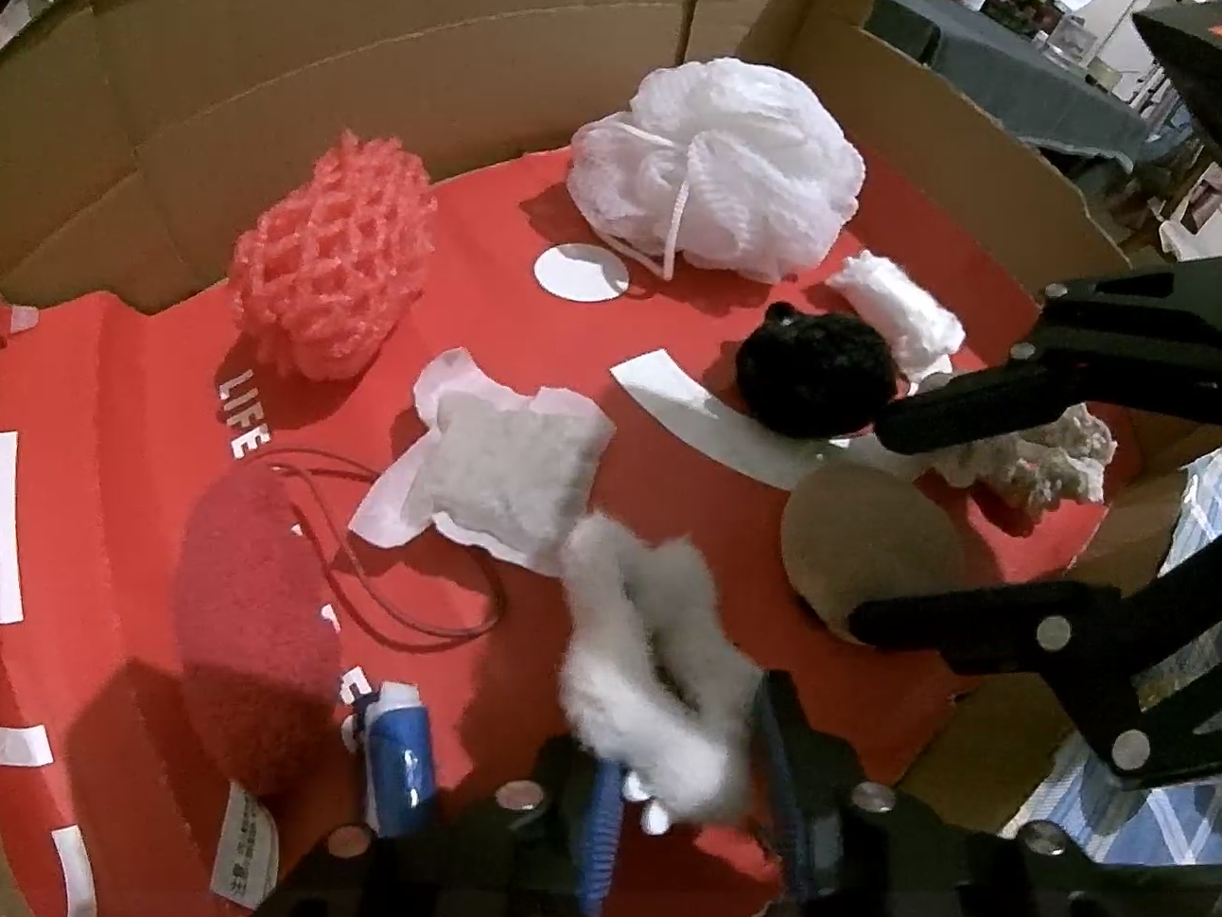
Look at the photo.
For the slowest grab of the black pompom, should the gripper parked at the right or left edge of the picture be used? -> left
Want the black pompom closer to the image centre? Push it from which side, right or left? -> right
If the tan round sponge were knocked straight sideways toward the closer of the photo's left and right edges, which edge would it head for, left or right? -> right
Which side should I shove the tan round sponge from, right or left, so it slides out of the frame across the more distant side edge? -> right
